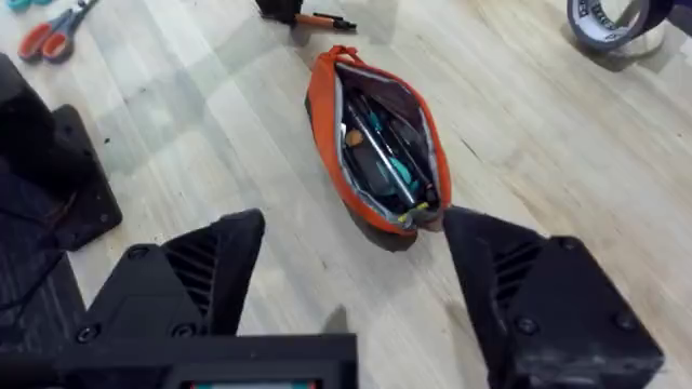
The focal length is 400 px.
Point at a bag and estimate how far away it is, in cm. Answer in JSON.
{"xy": [376, 146], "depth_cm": 41.9}
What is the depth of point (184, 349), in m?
0.097
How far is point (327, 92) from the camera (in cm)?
41.1
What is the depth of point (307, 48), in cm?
53.6
